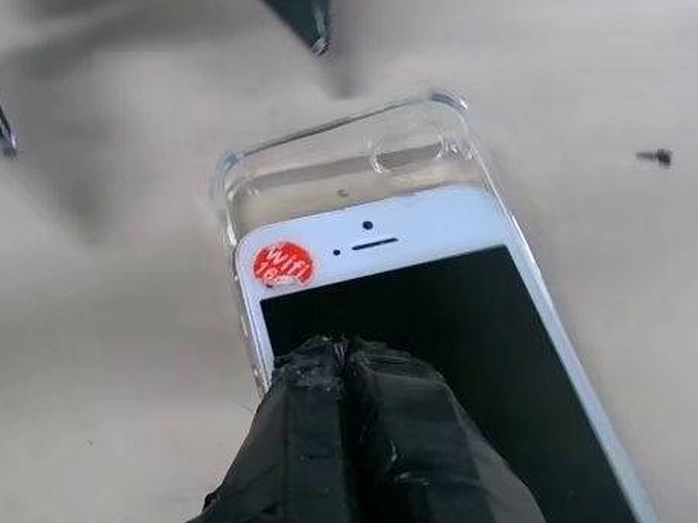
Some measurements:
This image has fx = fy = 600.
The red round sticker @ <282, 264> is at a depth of 12 centimetres.
